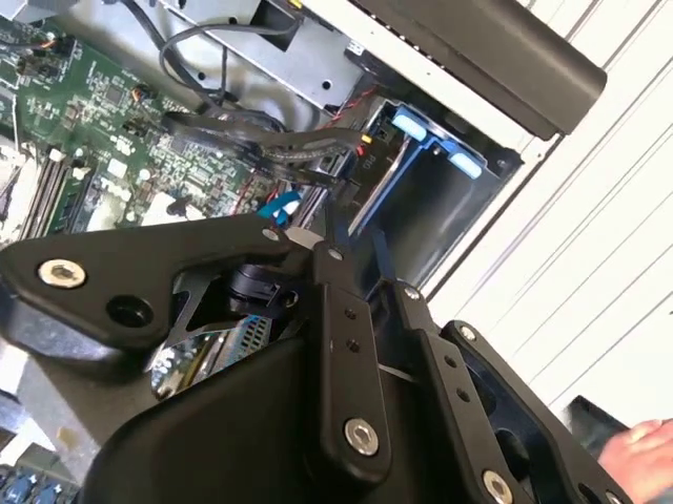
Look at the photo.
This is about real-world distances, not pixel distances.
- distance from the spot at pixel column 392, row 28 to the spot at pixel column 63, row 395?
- 16.5 centimeters
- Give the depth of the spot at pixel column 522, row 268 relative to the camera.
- 38.6 centimeters
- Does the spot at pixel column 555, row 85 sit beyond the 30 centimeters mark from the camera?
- No
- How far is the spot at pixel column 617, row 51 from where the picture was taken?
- 31.4 centimeters
